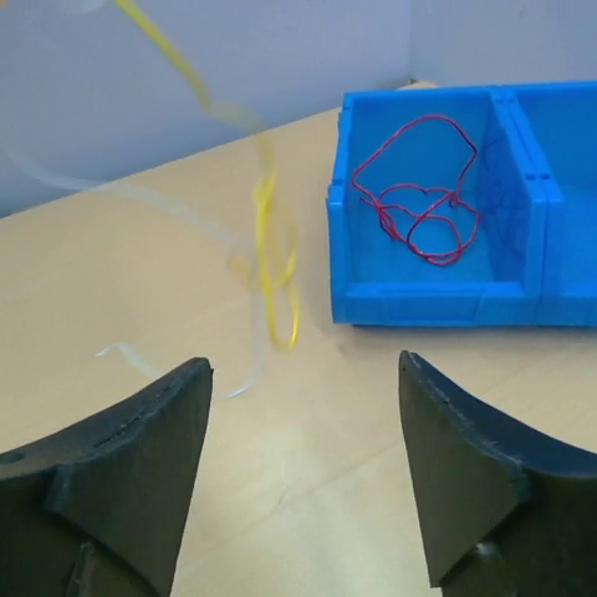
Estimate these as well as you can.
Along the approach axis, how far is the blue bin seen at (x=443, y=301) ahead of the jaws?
0.150 meters
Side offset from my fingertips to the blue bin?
right 0.095 meters
